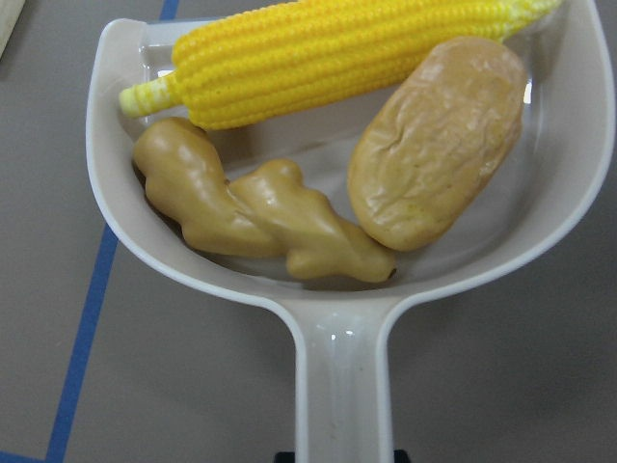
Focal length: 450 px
How much distance lies between point column 110, row 156 and point column 505, row 445, point to point (cm)? ~22.2 cm
Work out whether point column 292, row 95 or point column 471, row 283 is the more distant one. point column 292, row 95
How far is point column 264, row 260 away from point column 84, row 448 (cm)? ~13.9 cm
In this picture, how far from the camera is point column 466, row 200 (cm)? ~16.5 cm
For this image, determine the depth of point column 84, row 448. In cm, please. ~23.0 cm
